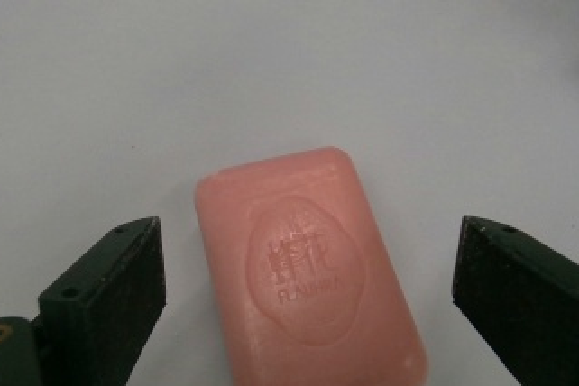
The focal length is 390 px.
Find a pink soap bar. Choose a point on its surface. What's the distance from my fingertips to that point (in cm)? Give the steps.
Where the fingertips would meet: pixel (304, 239), depth ≈ 11.2 cm
Pink soap bar: pixel (325, 347), depth ≈ 10.2 cm
Ahead = object depth − fingertip depth = 10.2 − 11.2 = -1.0 cm
Right of the fingertips ≈ 0.5 cm
Down from the fingertips ≈ 2.8 cm
Total distance = √(ahead² + right² + down²) = √((-1.0)² + 0.5² + 2.8²) = 3.0 cm
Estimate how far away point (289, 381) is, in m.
0.100
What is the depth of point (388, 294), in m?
0.108
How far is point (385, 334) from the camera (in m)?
0.104
